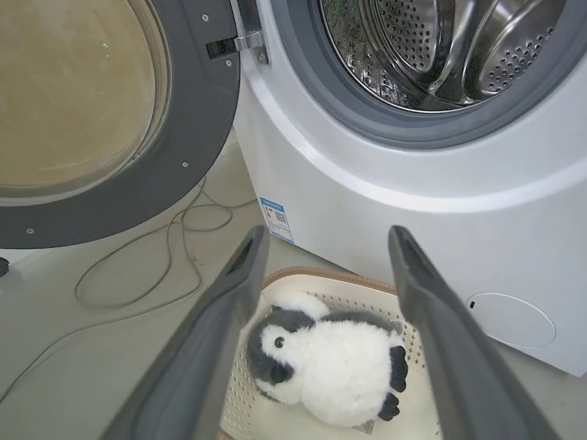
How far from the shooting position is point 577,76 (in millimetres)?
213

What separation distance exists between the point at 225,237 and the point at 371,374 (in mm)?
532

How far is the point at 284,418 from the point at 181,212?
652 millimetres

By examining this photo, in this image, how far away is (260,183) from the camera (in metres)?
0.603

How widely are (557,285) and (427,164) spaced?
0.202 meters

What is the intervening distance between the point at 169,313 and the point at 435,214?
0.551 meters

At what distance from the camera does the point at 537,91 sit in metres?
0.238

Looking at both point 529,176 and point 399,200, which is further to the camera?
point 399,200

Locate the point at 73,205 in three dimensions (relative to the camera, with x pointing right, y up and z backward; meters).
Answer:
(-0.276, 0.019, -0.401)

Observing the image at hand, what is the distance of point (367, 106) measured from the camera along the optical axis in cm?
39.6

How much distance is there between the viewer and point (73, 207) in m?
0.402

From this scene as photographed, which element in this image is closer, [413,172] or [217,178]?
[413,172]

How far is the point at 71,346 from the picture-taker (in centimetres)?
62.3

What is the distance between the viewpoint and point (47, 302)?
735 mm

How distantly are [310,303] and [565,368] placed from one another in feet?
1.208

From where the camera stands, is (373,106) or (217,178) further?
(217,178)

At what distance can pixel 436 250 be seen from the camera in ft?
1.301

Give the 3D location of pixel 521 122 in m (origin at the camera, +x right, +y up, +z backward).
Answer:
(0.216, 0.093, -0.261)

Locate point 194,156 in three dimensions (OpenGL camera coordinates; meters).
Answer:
(-0.143, 0.092, -0.451)

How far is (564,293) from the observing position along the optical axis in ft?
1.012

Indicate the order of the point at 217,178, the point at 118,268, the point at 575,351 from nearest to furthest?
the point at 575,351 → the point at 118,268 → the point at 217,178

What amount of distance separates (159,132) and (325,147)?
0.228 metres

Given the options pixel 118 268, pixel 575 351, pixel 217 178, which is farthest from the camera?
pixel 217 178
